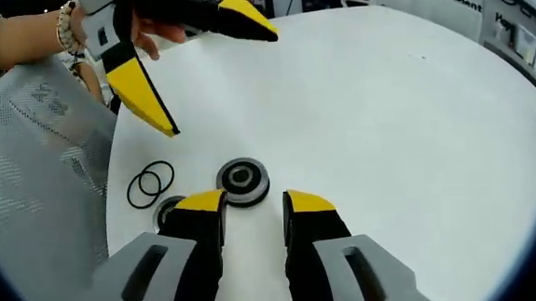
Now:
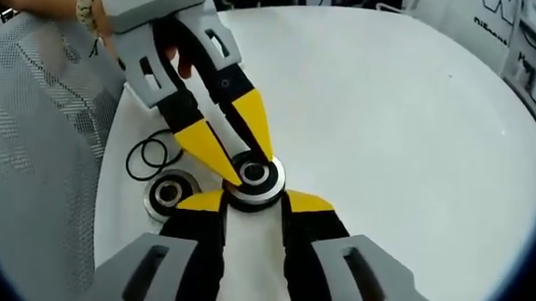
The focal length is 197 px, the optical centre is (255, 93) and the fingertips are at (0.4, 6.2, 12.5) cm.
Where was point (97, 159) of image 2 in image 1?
[101, 197]
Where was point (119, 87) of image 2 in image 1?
[109, 127]
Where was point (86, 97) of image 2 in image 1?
[80, 141]
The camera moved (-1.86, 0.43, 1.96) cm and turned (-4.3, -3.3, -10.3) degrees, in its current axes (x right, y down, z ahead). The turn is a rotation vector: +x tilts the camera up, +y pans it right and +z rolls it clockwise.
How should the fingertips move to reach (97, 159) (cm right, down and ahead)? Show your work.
In image 1: (101, 197)
Lens distortion: too large to triangulate
Depth by eye ≈ 15.5 cm
Right of the camera ≈ -17.2 cm
Down from the camera ≈ 7.3 cm
Offset = (right, down, depth) - fingertips = (-17.2, 7.3, 15.5) - (0.4, 6.2, 12.5) = (-17.6, 1.1, 3.0) cm
Between the fingers? no
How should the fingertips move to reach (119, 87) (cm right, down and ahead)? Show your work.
In image 1: (109, 127)
Lens distortion: too large to triangulate
Depth by eye ≈ 24.5 cm
Right of the camera ≈ -20.3 cm
Down from the camera ≈ -0.9 cm
Offset = (right, down, depth) - fingertips = (-20.3, -0.9, 24.5) - (0.4, 6.2, 12.5) = (-20.7, -7.1, 12.0) cm
Between the fingers? no
